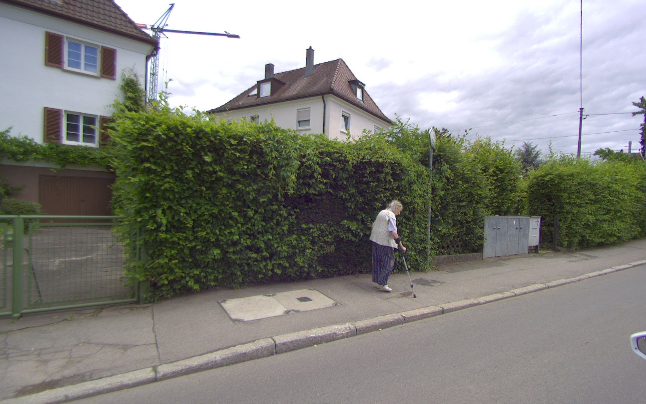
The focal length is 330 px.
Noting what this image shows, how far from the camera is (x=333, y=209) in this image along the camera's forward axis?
6042 mm

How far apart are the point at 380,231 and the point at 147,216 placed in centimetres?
352

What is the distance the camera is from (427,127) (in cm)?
676

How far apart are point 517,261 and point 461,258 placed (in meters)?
1.65

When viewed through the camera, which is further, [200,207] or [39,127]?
[39,127]

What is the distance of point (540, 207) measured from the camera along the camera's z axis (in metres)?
11.5

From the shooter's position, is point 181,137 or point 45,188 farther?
point 45,188

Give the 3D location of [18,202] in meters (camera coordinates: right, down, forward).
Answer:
(-10.04, -0.08, 10.84)

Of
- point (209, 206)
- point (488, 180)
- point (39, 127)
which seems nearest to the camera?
point (209, 206)

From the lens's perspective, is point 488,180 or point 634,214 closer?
point 488,180

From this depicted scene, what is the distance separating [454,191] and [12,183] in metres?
15.6

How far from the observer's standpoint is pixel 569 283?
676 centimetres

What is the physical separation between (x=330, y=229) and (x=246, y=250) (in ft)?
5.24

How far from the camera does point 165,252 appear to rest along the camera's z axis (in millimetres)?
4707

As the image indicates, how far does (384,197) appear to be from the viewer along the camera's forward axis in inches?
262

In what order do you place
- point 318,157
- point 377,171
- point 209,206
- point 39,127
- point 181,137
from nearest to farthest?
point 181,137 → point 209,206 → point 318,157 → point 377,171 → point 39,127

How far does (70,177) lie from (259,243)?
1263cm

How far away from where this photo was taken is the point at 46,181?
43.1ft

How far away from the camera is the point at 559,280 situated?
22.9 feet

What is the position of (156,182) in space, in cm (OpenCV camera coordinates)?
(-230, -28, 453)

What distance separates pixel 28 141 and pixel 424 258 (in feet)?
47.8

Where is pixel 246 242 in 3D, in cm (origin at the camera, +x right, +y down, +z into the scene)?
(-127, 58, 530)

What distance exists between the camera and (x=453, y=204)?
8248 millimetres
